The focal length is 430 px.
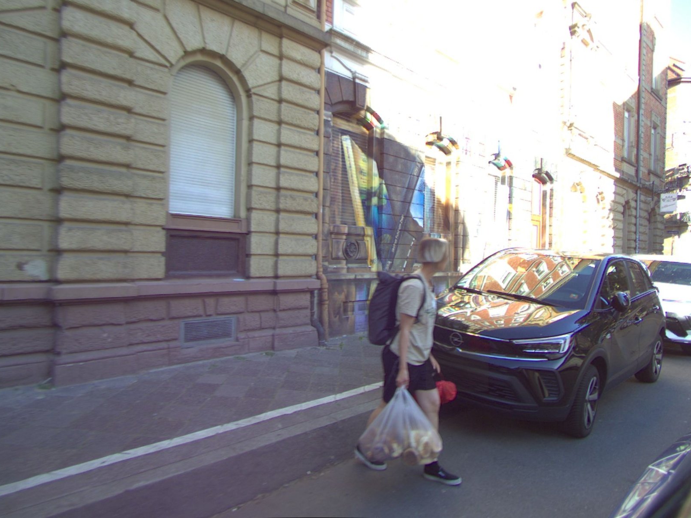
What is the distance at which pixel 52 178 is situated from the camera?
168 inches

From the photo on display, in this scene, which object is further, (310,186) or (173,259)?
(310,186)

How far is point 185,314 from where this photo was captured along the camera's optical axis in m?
5.18

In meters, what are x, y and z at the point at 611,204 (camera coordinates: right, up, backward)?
(10.17, 2.02, -17.14)

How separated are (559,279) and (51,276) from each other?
522 cm

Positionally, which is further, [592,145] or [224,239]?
[592,145]

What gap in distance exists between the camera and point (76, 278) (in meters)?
4.27

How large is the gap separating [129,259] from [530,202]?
35.3ft

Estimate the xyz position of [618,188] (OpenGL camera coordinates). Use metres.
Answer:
(10.77, 2.68, -17.70)

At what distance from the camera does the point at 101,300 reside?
4466 mm

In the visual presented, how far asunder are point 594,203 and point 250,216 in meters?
14.0

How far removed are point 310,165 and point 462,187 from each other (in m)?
4.69

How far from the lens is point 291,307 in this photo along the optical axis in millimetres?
6242

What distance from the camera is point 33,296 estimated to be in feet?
13.5

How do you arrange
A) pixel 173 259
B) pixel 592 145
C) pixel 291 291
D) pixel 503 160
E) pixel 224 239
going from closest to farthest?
pixel 173 259 < pixel 224 239 < pixel 291 291 < pixel 503 160 < pixel 592 145

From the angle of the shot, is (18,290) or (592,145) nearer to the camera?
(18,290)

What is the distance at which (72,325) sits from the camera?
4257 mm

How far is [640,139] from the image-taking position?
1974 centimetres

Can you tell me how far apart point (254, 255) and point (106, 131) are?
2.33 metres

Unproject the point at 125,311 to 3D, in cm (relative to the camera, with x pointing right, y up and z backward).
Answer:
(-247, -57, -466)

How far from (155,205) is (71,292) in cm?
129

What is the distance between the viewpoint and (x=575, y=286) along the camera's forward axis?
4338 millimetres

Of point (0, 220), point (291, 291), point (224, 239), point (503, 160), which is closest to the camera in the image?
point (0, 220)
